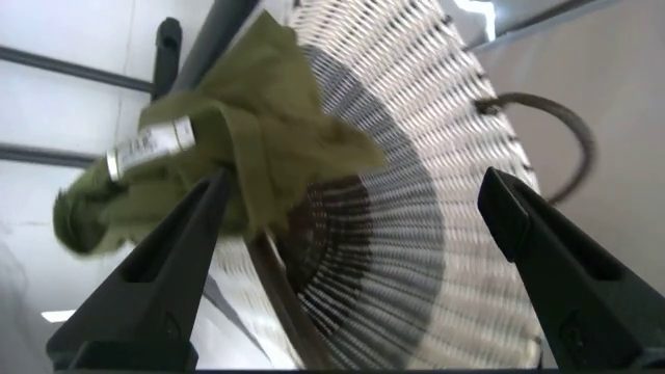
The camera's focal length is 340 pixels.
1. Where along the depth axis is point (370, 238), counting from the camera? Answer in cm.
~61.0 centimeters
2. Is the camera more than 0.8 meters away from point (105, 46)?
no
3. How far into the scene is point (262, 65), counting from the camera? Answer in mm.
~186 millimeters
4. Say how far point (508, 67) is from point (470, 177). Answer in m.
~0.780 meters
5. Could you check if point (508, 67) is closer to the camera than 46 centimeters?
no
